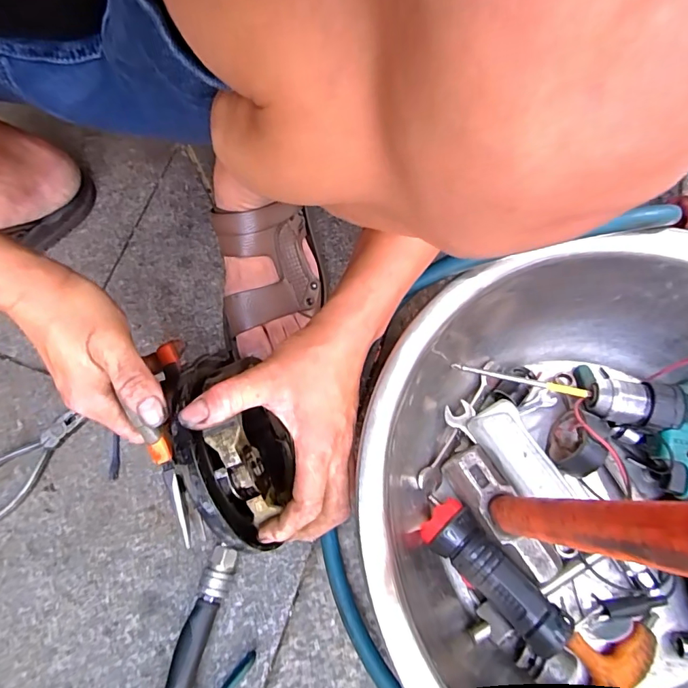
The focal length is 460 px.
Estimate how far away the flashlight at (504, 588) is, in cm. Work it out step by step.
Opposite edges: (431, 511), (565, 646)
Physical size: about 15.5 cm
Apparent size = sqrt((565 - 431)^2 + (646 - 511)^2) = 190 px
Distance = focal length * physical size / apparent size = 460 * 15.5 / 190 = 37.5 cm
